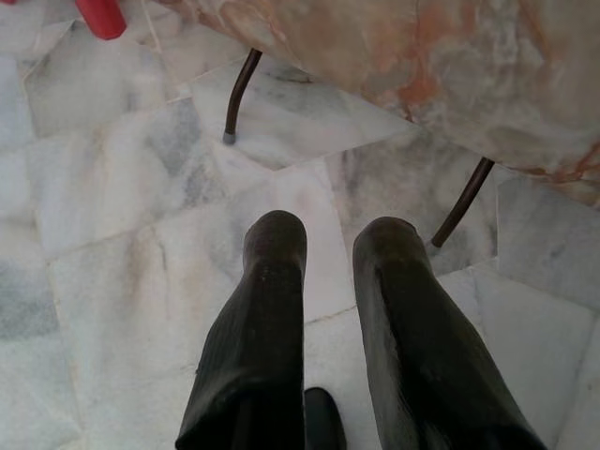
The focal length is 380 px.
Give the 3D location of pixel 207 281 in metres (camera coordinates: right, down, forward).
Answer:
(-0.178, 0.111, 0.688)

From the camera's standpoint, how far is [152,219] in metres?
0.73

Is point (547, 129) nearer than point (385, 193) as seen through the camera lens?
Yes

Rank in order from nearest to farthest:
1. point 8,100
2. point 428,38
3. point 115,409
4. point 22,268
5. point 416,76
point 428,38
point 416,76
point 115,409
point 22,268
point 8,100

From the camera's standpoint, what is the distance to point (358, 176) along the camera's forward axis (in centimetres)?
76.4

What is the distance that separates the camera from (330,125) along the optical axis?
811 millimetres

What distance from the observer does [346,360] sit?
25.14 inches

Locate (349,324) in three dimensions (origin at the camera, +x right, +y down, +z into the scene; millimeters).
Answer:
(78, 182, 659)

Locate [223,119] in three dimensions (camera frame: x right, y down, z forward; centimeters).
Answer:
(-17.5, -22.0, 81.1)

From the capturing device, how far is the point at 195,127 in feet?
2.64

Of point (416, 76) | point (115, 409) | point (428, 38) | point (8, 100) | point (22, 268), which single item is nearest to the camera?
point (428, 38)

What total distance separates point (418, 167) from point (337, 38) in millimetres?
370

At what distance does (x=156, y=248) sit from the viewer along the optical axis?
710mm

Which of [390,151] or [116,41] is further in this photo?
[116,41]

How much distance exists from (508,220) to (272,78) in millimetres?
589

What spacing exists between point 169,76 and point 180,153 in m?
0.21

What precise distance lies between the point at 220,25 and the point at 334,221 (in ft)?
1.26

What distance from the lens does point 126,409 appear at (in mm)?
610

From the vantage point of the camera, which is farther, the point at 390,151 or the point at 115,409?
the point at 390,151

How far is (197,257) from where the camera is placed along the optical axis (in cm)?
70.4

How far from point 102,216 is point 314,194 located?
1.378ft

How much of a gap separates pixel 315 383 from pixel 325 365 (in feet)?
0.11

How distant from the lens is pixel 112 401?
614mm
